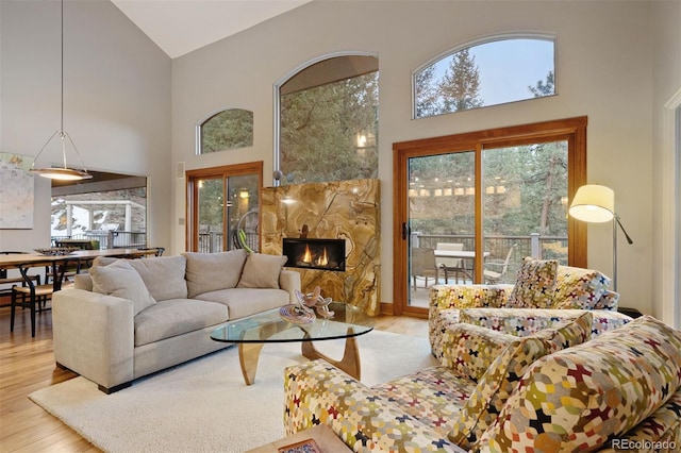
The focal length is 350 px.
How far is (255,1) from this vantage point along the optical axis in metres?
5.64

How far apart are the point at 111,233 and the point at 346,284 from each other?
4.94 meters

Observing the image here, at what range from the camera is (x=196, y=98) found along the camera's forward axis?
695 centimetres

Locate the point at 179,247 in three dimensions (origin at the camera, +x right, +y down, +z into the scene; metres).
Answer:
(-3.30, 0.43, 7.13)

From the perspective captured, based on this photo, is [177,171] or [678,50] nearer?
[678,50]

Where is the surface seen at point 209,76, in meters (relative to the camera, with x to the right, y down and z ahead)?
(-2.57, -2.94, 6.80)

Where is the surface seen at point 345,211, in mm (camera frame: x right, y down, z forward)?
(68, -218, 4914)

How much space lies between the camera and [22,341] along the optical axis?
11.5 feet

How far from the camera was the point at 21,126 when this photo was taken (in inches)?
203

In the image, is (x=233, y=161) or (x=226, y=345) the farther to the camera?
(x=233, y=161)

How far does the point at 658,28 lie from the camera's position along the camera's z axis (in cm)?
311

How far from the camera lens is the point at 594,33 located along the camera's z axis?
3547mm

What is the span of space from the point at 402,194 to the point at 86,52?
585 cm

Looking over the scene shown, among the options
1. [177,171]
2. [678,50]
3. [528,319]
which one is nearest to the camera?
[528,319]

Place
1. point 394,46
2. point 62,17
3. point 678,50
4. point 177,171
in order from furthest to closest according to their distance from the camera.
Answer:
point 177,171, point 62,17, point 394,46, point 678,50

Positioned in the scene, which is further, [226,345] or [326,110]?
[326,110]

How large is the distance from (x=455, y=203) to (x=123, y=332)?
3695mm

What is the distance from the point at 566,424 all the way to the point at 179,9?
24.8 feet

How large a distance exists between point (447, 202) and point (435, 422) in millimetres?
3455

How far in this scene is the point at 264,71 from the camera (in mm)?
6062

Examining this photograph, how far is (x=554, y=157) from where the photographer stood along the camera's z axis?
382 cm

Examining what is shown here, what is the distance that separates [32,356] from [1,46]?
465 cm

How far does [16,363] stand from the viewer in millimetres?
2957
